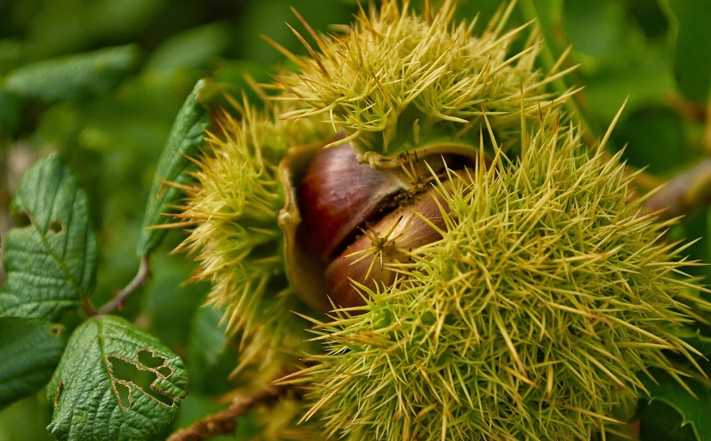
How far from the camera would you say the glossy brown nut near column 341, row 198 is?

15.6 cm.

